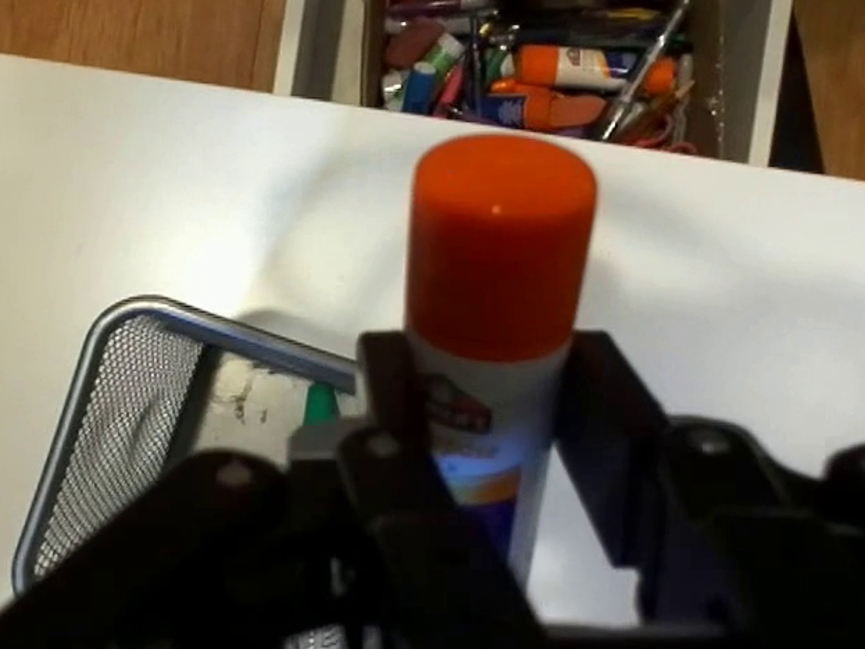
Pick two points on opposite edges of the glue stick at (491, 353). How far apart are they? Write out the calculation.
Actual size ≈ 2.3 cm
Endpoints: (408, 338), (561, 366)
Size in the image = sqrt((561 - 408)^2 + (366 - 338)^2) = 156 px
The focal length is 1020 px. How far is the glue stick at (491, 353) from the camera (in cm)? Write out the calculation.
Depth = focal length * actual size / size in the image = 1020 * 2.3 / 156 = 15.0 cm
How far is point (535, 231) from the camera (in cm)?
13.4
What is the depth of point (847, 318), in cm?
37.0
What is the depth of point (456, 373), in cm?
14.9
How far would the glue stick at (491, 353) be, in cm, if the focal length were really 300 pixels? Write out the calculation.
Depth = focal length * actual size / size in the image = 300 * 2.3 / 156 = 4.4 cm
